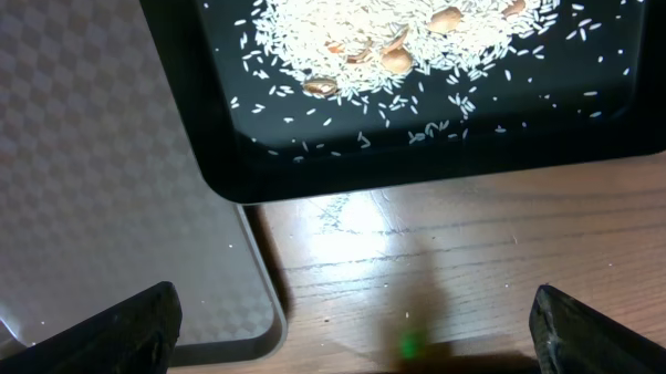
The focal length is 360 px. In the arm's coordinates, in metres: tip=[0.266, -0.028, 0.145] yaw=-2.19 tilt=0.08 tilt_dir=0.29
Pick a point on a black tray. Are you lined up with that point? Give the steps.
Black tray: pixel (649, 102)
Spot straight below the gripper: (367, 151)
Error right in the picture ≈ 0.160 m
Error up in the picture ≈ 0.037 m
Picture right, in the arm's axes = (cos(yaw), sin(yaw)) = (cos(-2.19), sin(-2.19)) = (-0.580, -0.814)
Picture up, in the arm's axes = (-sin(yaw), cos(yaw)) = (0.814, -0.580)
Move = error right * picture right + error up * picture up = 0.160 * (-0.580, -0.814) + 0.037 * (0.814, -0.580) = (-0.063, -0.152) m
New position = tip + move = (0.266, -0.028) + (-0.063, -0.152) = (0.203, -0.180) m
Length of the move = sqrt((-0.063)^2 + (-0.152)^2) = 0.165 m
Lined up (within 0.02 m)? 0.165 >= 0.02, so no
